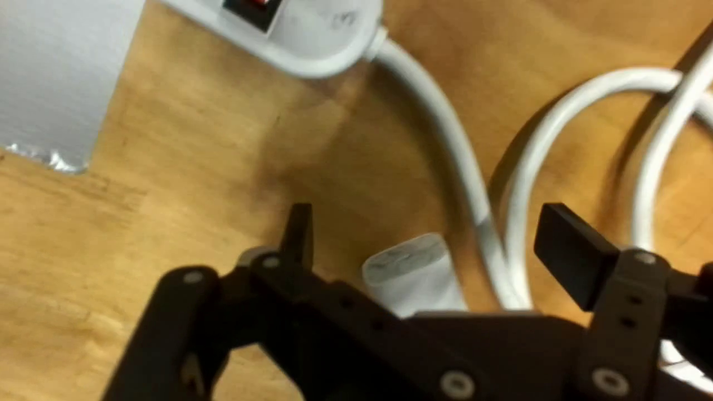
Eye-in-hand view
Estimate the camera's range to point <435, 169>. The camera is 20 cm from point <435, 169>.
Would point <86, 298> be farther from the viewpoint than point <596, 35>? Return a boolean. True
What's the distance to point <324, 97> from the camera position? 18 cm.
Check which of point <133, 68> and point <697, 111> is farther from the camera. Point <697, 111>.
